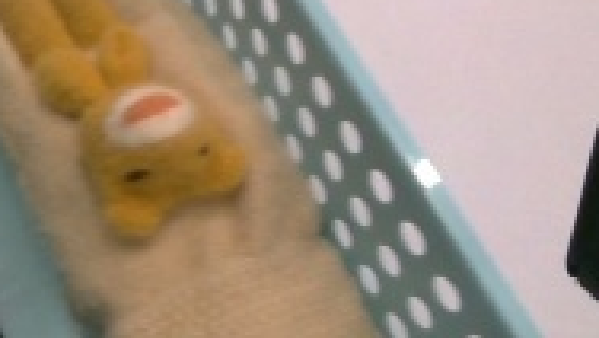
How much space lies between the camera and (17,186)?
0.23 metres

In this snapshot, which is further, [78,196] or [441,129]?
[441,129]

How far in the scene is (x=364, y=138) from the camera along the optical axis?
0.18m

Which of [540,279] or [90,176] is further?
[540,279]

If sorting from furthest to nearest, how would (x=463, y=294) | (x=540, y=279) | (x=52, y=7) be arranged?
(x=540, y=279)
(x=52, y=7)
(x=463, y=294)

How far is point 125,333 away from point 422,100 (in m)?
0.16

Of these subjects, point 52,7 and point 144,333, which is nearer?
point 144,333

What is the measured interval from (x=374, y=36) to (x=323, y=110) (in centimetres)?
10.7

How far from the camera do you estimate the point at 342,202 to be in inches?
7.77

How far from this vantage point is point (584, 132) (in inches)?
11.37

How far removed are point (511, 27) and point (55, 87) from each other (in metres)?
0.20

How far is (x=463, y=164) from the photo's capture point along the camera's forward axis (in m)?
0.27

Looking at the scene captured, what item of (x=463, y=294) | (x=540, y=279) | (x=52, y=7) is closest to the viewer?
(x=463, y=294)

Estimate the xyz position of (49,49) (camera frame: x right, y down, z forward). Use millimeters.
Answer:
(-80, -38, 212)

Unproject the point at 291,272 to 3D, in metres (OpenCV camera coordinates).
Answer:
(-0.003, 0.028, 0.189)

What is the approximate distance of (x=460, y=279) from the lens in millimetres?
163

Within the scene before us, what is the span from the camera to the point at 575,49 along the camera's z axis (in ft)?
1.01

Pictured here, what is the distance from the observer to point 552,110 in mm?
291

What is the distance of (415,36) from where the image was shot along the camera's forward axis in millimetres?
293

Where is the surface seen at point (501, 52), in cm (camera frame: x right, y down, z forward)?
(8.2, -4.8, 29.9)

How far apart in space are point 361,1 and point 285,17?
11.0cm

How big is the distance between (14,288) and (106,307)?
0.170 ft

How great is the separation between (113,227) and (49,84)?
55 millimetres
